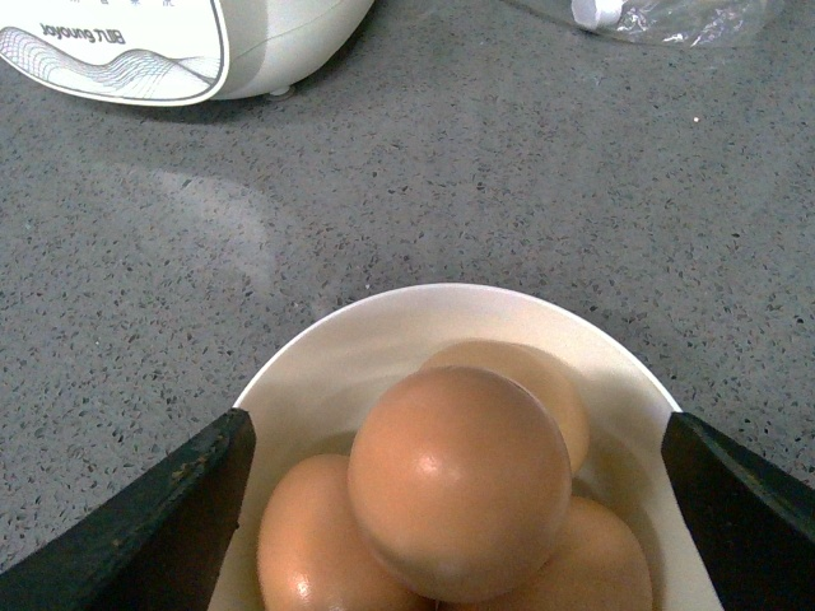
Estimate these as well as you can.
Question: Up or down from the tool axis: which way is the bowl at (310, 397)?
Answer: down

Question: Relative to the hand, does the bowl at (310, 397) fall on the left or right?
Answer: left

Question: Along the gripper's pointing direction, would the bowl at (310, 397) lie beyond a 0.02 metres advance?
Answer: yes

